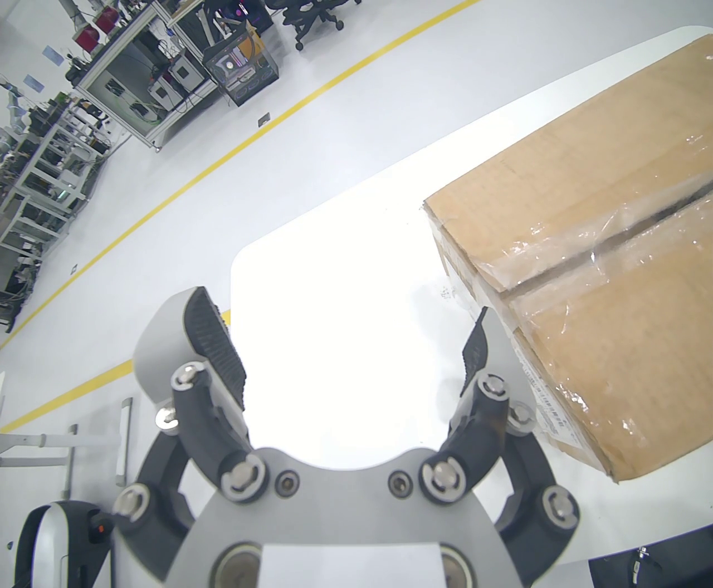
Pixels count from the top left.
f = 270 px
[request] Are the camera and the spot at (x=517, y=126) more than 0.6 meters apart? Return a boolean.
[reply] False
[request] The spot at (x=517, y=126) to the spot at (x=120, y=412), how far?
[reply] 2.23 meters.
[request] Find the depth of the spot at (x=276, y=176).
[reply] 1.70 meters.
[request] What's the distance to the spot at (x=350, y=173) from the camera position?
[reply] 1.43 meters.
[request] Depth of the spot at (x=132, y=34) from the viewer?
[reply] 2.08 meters.
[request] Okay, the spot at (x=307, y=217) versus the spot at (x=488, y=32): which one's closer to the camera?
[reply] The spot at (x=307, y=217).
